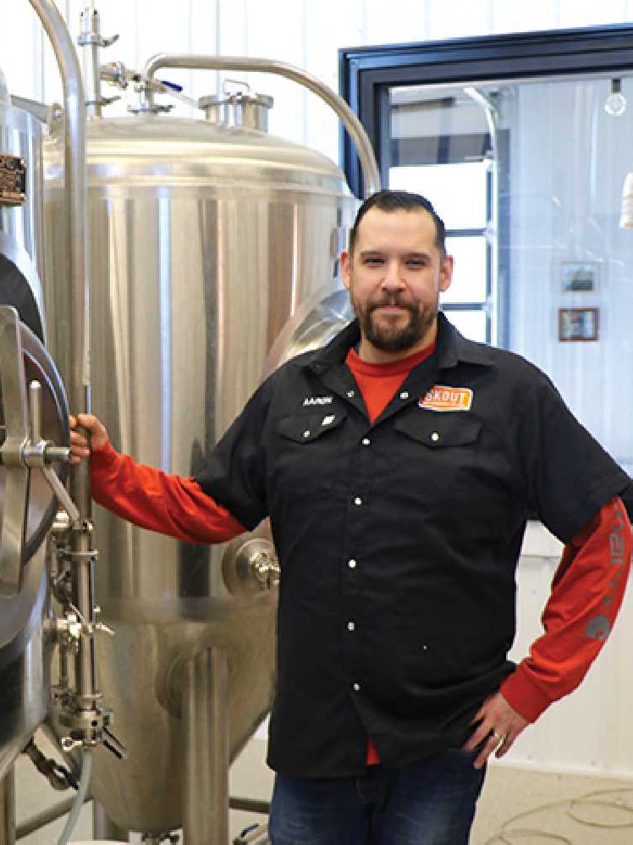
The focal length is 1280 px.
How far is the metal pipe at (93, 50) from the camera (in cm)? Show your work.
Endpoints: (85, 7), (100, 116)
True size: about 20.3 cm
Size in pixels = sqrt((100 - 85)^2 + (116 - 7)^2) = 110 px
Distance from the camera = focal length * true size / size in pixels = 1280 * 20.3 / 110 = 236.2 cm
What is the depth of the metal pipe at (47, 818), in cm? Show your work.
Endpoints: (15, 835), (72, 806)
True size: about 14.2 cm
Size in pixels = sqrt((72 - 15)^2 + (835 - 806)^2) = 64 px
Distance from the camera = focal length * true size / size in pixels = 1280 * 14.2 / 64 = 284.0 cm
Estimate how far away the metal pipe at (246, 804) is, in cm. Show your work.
Endpoints: (228, 801), (269, 808)
True size: about 10.2 cm
Size in pixels = sqrt((269 - 228)^2 + (808 - 801)^2) = 42 px
Distance from the camera = focal length * true size / size in pixels = 1280 * 10.2 / 42 = 310.9 cm
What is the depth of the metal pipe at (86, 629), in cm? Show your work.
Endpoints: (84, 523), (88, 709)
True size: about 26.2 cm
Size in pixels = sqrt((88 - 84)^2 + (709 - 523)^2) = 186 px
Distance from the camera = focal length * true size / size in pixels = 1280 * 26.2 / 186 = 180.3 cm
